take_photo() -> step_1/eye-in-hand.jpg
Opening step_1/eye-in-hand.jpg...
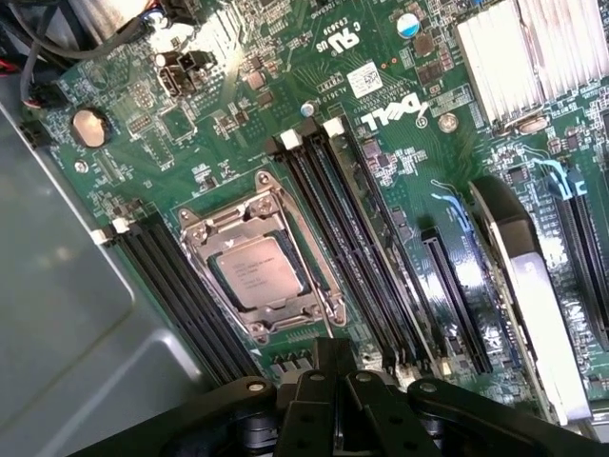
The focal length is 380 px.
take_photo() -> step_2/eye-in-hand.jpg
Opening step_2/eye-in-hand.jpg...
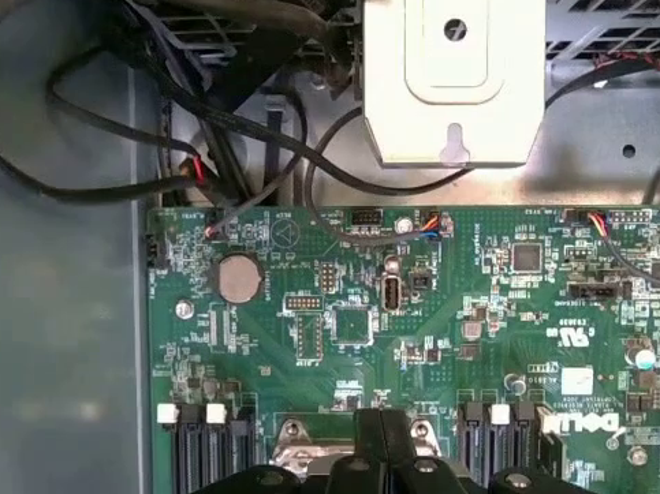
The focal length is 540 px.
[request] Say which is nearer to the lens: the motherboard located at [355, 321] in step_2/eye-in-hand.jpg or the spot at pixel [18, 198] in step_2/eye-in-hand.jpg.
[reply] The spot at pixel [18, 198] in step_2/eye-in-hand.jpg is closer to the camera.
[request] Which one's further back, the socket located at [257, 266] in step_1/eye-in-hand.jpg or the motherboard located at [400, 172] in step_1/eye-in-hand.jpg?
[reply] Probably the socket.
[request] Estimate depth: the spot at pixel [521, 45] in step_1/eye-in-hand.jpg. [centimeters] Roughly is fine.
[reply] That's 14cm.
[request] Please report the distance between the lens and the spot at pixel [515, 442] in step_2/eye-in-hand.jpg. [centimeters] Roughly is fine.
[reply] The depth is 22cm.
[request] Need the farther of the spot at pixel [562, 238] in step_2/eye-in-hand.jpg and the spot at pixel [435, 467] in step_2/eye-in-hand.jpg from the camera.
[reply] It's the spot at pixel [562, 238] in step_2/eye-in-hand.jpg.
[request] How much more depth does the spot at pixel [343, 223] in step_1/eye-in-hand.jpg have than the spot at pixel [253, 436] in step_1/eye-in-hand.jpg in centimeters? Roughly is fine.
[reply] Looks like 10cm.
